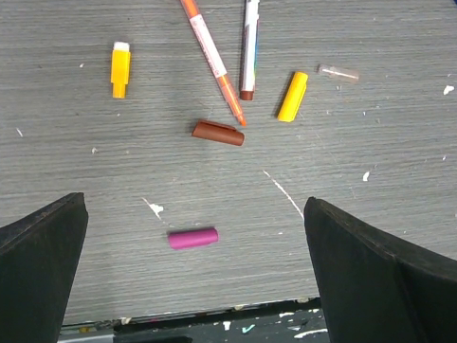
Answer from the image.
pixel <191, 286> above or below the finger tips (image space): below
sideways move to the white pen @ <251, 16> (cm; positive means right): 4.1
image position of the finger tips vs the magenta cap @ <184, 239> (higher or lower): higher
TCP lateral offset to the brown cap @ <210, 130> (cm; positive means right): 0.9
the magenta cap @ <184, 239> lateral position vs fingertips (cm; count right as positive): -1.1
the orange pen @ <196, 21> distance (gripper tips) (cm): 17.7
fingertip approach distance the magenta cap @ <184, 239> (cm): 6.3
